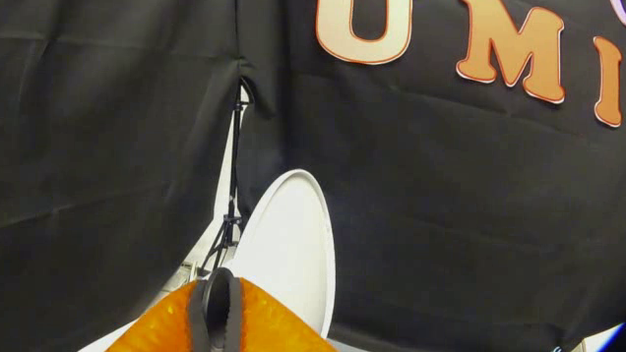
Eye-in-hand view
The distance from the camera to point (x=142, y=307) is 40.9 in.
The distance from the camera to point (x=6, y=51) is 12.2 in.
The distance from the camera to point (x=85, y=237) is 26.5 in.
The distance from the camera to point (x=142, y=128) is 29.9 in.
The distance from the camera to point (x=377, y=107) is 42.8 in.
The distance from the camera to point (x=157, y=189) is 36.0 in.
